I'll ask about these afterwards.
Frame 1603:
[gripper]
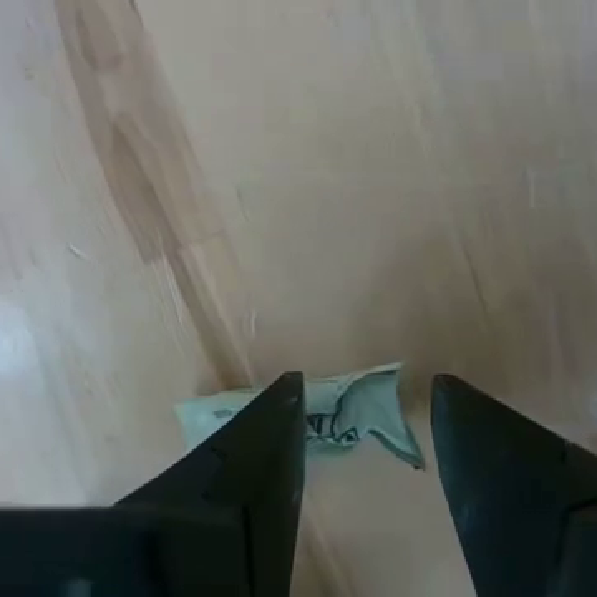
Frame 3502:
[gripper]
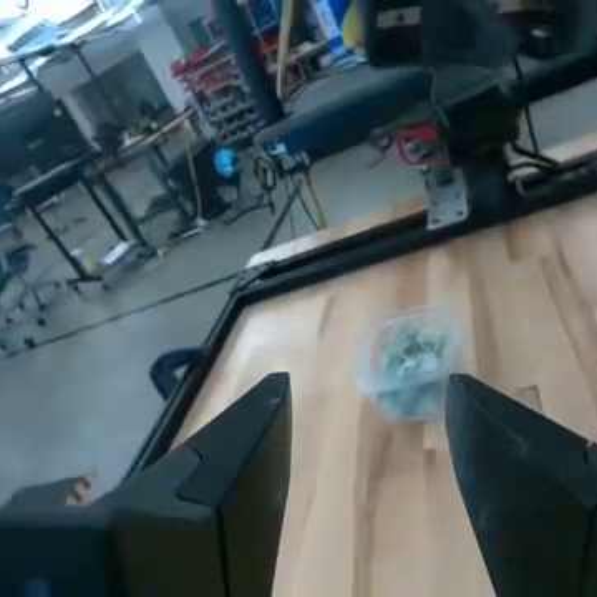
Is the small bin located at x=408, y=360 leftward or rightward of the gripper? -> Right.
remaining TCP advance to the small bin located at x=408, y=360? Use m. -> 0.274 meters.
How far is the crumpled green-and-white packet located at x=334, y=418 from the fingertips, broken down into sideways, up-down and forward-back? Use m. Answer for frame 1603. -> Left: 0.007 meters, then down: 0.009 meters, then forward: 0.006 meters.
